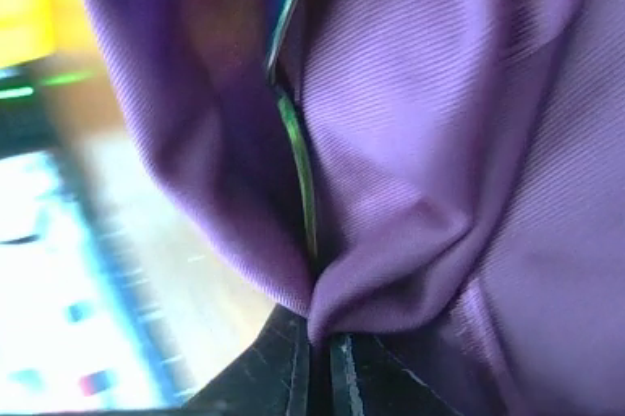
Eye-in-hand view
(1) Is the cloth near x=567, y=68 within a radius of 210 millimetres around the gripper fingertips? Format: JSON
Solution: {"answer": true}
